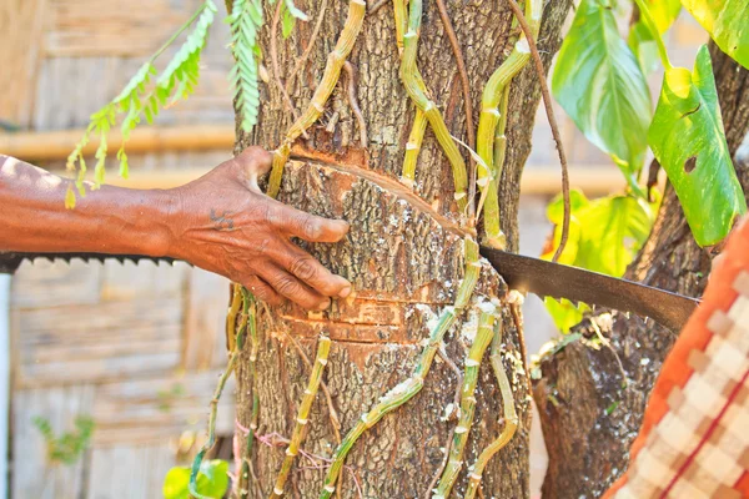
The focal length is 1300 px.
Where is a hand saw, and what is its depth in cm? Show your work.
Pixel: (591, 287)
Endpoints: (481, 252), (690, 314)
Size in pixels = √((690 − 481)² + (314 − 252)²) = 218 px
Real size ≈ 18.4 cm
Distance = focal length × real size ÷ size in pixels = 1300 × 18.4 ÷ 218 = 109.7 cm
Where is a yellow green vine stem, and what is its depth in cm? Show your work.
Pixel: (219, 396)
Endpoints: (191, 493), (249, 293)
Size in pixels = √((249 − 191)² + (493 − 293)²) = 208 px
Real size ≈ 18.2 cm
Distance = focal length × real size ÷ size in pixels = 1300 × 18.2 ÷ 208 = 113.8 cm
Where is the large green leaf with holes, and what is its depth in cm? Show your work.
Pixel: (695, 150)
Endpoints: (678, 67), (715, 242)
Size in pixels = √((715 − 678)² + (242 − 67)²) = 179 px
Real size ≈ 15.0 cm
Distance = focal length × real size ÷ size in pixels = 1300 × 15.0 ÷ 179 = 108.9 cm
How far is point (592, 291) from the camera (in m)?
1.107
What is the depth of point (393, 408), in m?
1.050
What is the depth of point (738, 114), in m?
1.209
